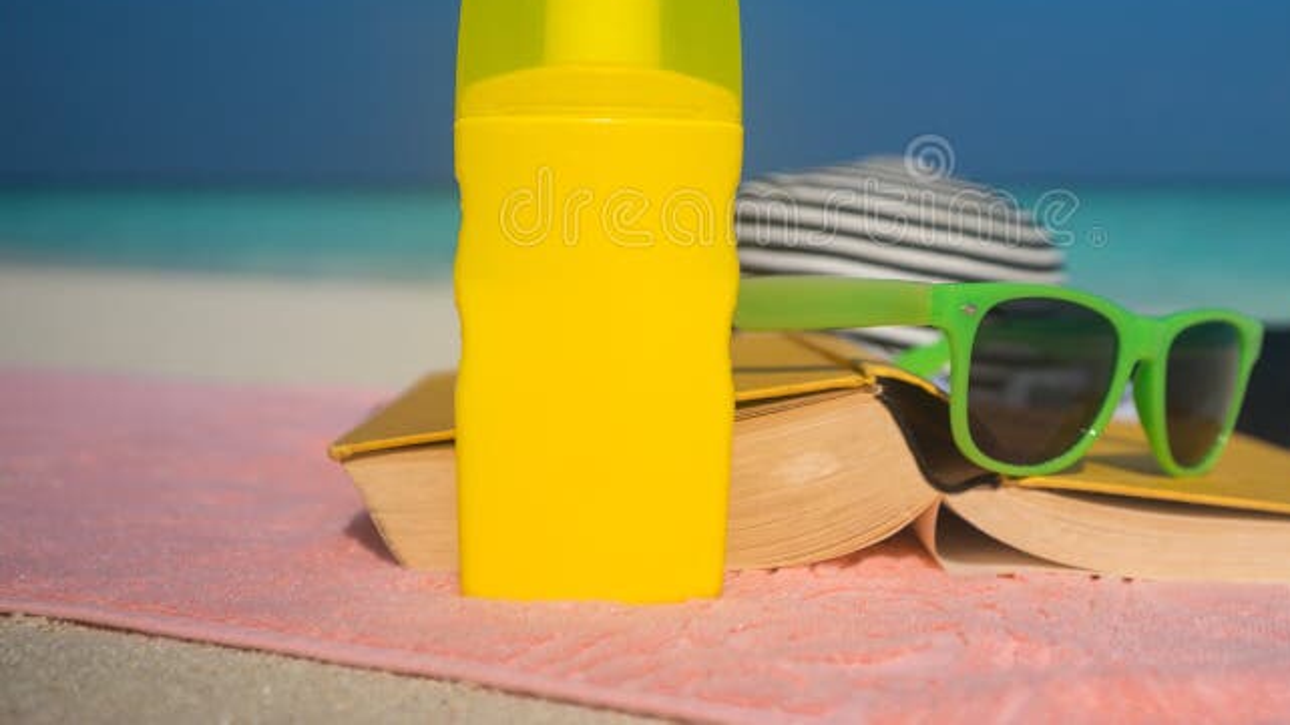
distance the open book at column 909, row 470 and the yellow sunscreen bottle at column 593, row 237

0.105 m

